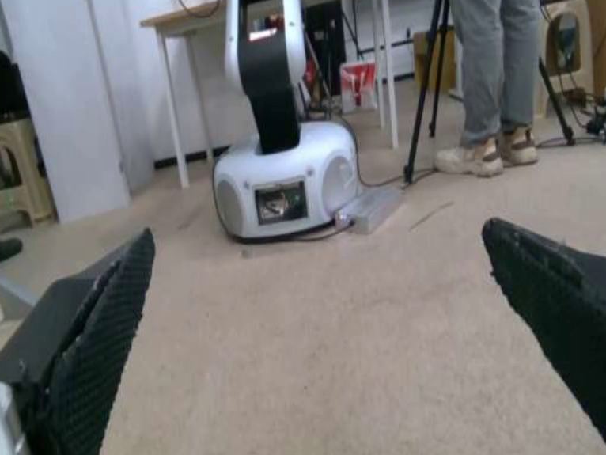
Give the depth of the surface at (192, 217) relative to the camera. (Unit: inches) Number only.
60.9
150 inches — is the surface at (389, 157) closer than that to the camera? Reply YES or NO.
YES
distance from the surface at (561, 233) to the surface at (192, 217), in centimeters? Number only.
122.5
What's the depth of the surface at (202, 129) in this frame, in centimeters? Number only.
219.0
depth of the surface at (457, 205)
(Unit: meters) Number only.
1.244
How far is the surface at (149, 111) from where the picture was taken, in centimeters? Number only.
215.1
